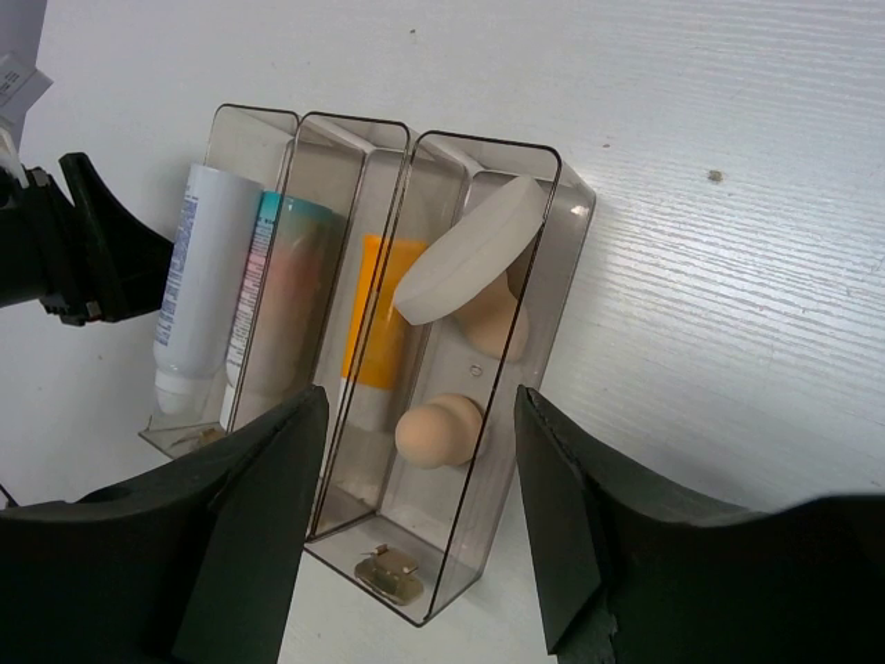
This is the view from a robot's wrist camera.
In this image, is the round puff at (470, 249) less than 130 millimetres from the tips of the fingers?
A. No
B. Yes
B.

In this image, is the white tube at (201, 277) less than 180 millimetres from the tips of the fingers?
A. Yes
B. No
B.

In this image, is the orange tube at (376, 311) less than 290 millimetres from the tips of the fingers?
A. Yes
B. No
A.

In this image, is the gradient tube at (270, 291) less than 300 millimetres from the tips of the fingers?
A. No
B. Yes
B.

